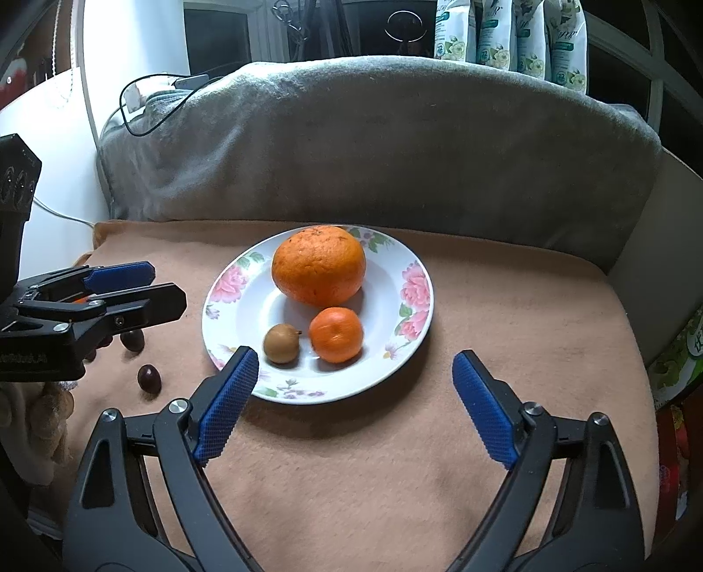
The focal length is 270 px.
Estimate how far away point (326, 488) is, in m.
0.120
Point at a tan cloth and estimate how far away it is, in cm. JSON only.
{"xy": [386, 477], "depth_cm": 12.4}
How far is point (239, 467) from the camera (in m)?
0.128
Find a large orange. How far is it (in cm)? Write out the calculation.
Position in the image: (318, 267)
Endpoints: (274, 253), (363, 275)
Size in the image = √((363 − 274)² + (275 − 253)²) = 92 px
True size ≈ 6.8 cm
Depth = focal length × true size / size in the image = 270 × 6.8 / 92 = 20.0 cm
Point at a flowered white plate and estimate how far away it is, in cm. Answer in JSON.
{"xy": [394, 302], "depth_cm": 20.5}
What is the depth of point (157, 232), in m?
0.342
